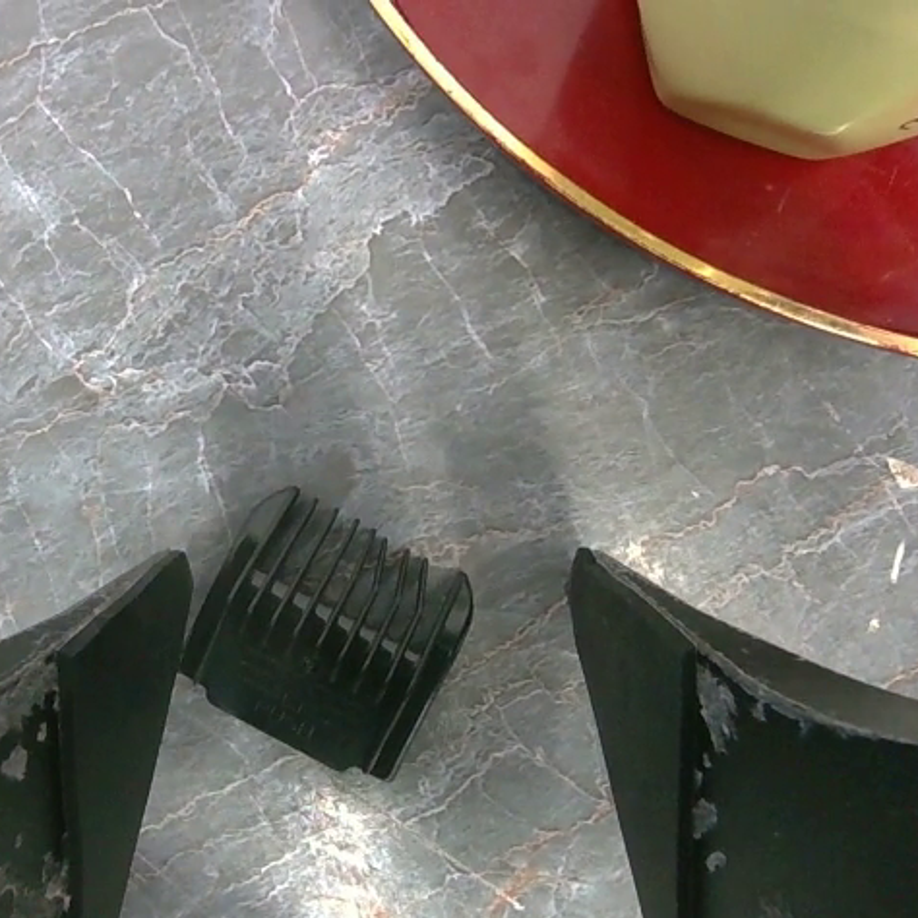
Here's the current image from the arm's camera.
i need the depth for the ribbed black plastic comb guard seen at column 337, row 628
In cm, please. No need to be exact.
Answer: 14 cm
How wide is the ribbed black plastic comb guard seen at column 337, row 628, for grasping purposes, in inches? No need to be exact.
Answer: 2 in
